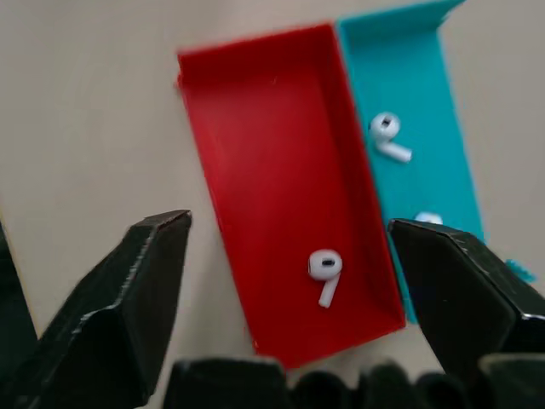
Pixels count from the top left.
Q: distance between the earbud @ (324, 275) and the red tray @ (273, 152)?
Around 6.8 cm.
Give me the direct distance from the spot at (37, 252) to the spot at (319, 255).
Around 13.3 cm.
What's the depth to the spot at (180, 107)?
Around 16.1 cm.
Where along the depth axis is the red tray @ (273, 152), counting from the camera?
Around 17.5 cm.
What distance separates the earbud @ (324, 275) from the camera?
Around 17.1 cm.
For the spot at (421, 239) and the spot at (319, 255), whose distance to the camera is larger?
The spot at (319, 255).
